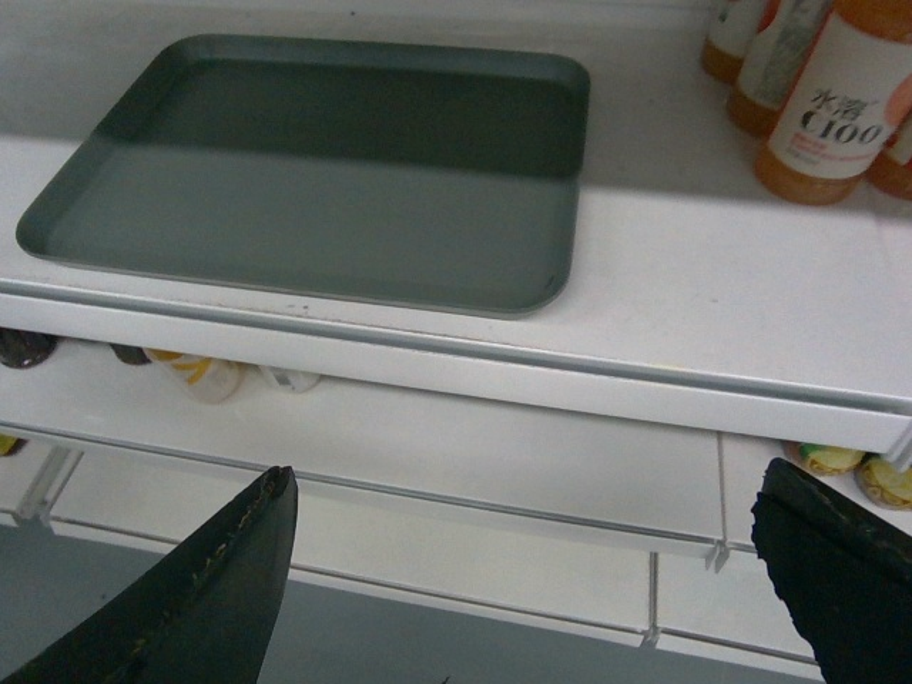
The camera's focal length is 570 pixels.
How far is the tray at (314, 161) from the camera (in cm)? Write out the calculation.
Physical size ≈ 35.0 cm
Endpoints: (89, 136), (578, 192)
Size in the image = √((578 - 89)² + (192 - 136)²) = 492 px
Depth = focal length · physical size / size in the image = 570 · 35.0 / 492 = 40.5 cm
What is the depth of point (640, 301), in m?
0.324
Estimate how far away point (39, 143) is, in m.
0.435
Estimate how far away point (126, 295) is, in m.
0.345
